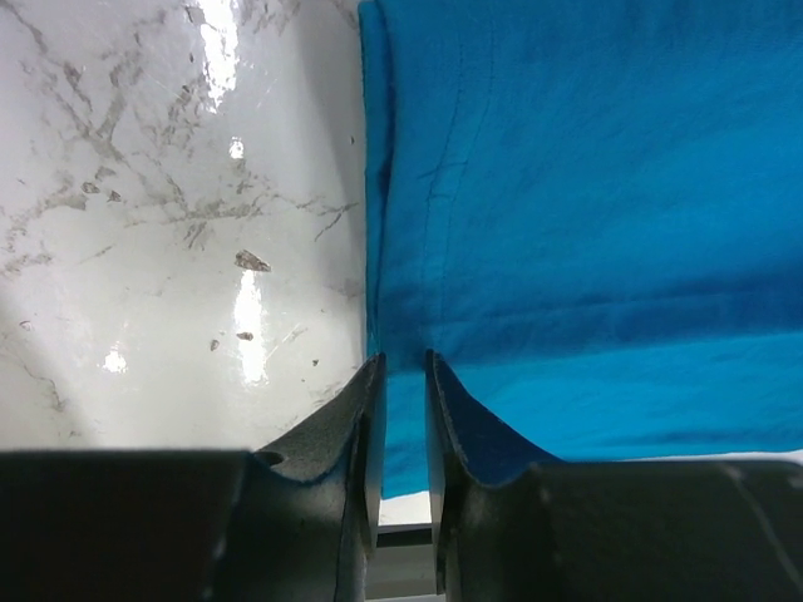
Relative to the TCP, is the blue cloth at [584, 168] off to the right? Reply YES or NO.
YES
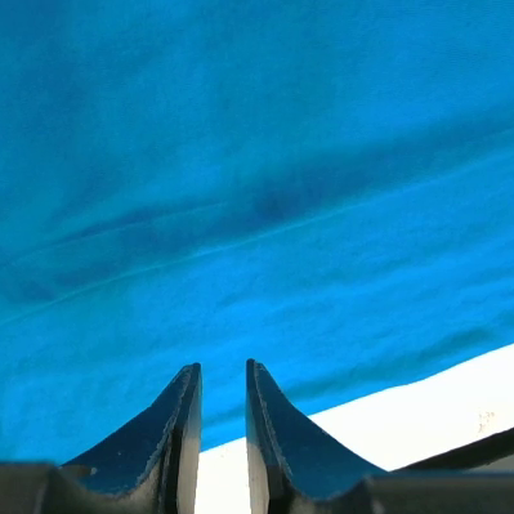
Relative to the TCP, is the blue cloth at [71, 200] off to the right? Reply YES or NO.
NO
